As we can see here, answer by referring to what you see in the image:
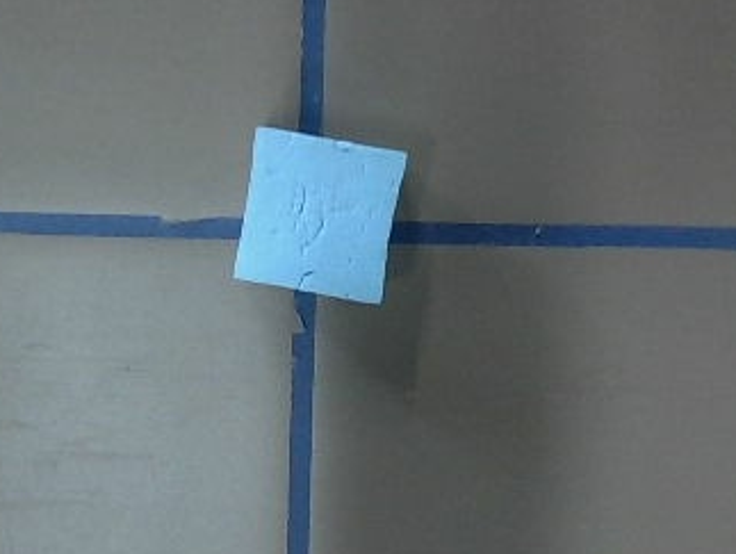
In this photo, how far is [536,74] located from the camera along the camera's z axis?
1.514ft

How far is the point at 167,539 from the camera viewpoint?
1.557ft

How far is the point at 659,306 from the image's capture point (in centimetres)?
47.6

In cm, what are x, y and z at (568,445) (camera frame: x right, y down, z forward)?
(9.0, 7.6, 48.1)

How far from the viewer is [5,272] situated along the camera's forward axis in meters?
0.46

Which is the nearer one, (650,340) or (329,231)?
(329,231)

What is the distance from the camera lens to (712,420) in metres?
0.48

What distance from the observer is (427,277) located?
468 millimetres

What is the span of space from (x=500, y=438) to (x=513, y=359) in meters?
0.04

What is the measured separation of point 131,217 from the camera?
45.7cm

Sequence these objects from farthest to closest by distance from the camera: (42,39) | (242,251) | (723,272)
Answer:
(723,272) → (42,39) → (242,251)

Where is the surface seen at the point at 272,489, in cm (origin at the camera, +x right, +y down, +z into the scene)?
(-4.3, 9.6, 47.5)

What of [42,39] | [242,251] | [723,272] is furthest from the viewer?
[723,272]

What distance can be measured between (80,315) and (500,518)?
0.21m

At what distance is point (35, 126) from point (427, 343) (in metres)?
0.20

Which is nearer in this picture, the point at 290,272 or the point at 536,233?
the point at 290,272

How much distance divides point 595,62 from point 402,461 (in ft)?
0.64

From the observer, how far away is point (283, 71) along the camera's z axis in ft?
1.49

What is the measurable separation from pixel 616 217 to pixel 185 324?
19.5 centimetres

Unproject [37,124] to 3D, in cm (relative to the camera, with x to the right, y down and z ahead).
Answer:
(-14.2, -6.6, 45.0)

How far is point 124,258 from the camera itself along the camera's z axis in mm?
459

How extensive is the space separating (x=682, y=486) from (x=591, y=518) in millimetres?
43

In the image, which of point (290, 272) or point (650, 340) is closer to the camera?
point (290, 272)
